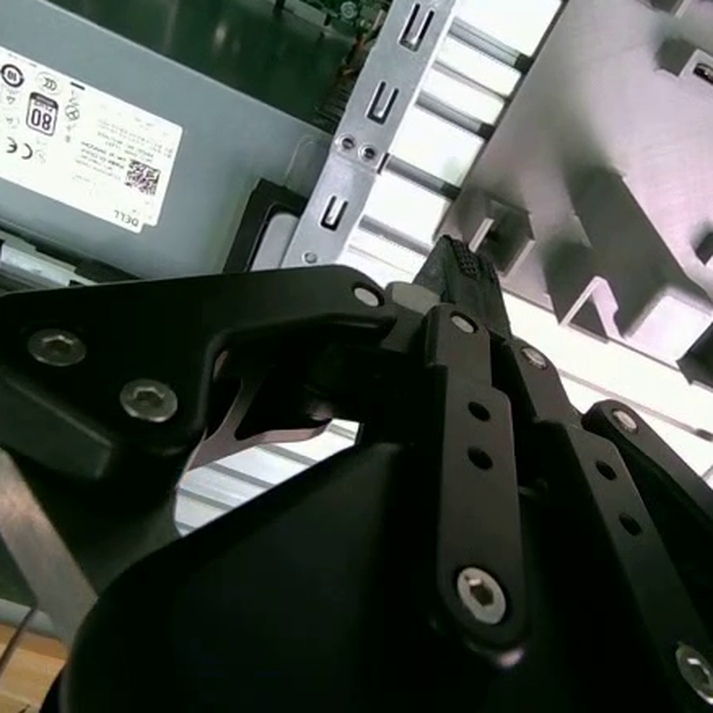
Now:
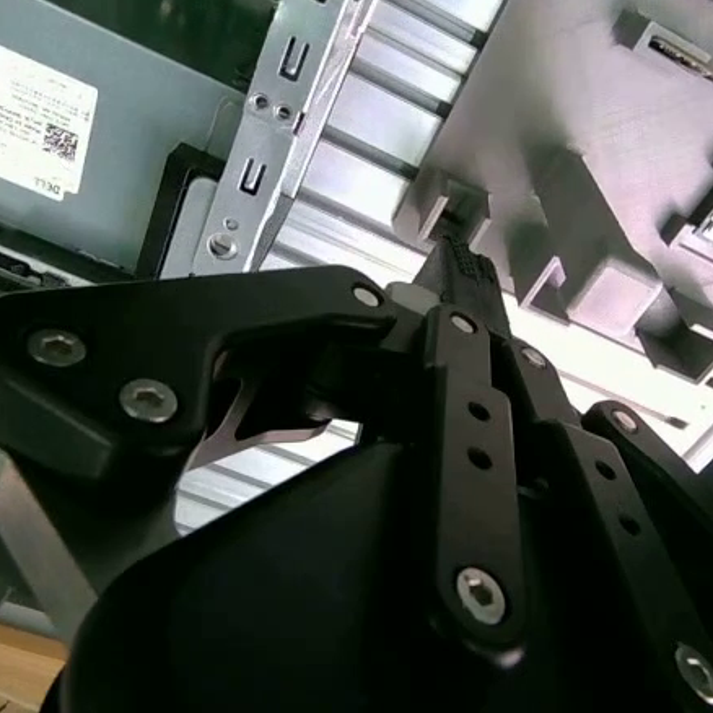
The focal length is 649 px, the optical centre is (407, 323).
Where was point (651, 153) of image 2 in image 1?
[690, 174]
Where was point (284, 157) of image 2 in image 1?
[365, 194]
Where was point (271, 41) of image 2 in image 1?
[361, 85]
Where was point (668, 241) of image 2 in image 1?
[704, 260]
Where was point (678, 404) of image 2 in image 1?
[706, 416]
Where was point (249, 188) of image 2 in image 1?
[330, 223]
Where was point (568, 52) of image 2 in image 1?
[612, 77]
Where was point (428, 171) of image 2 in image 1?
[470, 191]
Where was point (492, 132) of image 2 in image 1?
[534, 154]
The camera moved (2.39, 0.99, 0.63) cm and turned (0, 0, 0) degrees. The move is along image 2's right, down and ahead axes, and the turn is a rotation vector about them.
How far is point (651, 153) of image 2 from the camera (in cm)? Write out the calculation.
In image 1: (690, 174)
Lens distortion: small
Without the rotation = (690, 174) rotated by (0, 0, 0) degrees = (690, 174)
Parallax in x = 690 - 651 = 39 px
Pixels from centre = 690 - 407 = 283 px
Depth = (focal length · move right - pixels from centre · move ahead) / parallax = (649 · 2.39 - 283 · 0.63) / 39 = (1551.11 - 178.29) / 39 = 1372.82 / 39 = 35.2 cm
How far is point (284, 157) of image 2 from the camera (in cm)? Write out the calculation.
In image 1: (365, 194)
Lens distortion: small
Without the rotation = (365, 194) rotated by (0, 0, 0) degrees = (365, 194)
Parallax in x = 365 - 284 = 81 px
Pixels from centre = 365 - 407 = -42 px
Depth = (focal length · move right - pixels from centre · move ahead) / parallax = (649 · 2.39 - (-42) · 0.63) / 81 = (1551.11 - (-26.46)) / 81 = 1577.57 / 81 = 19.5 cm
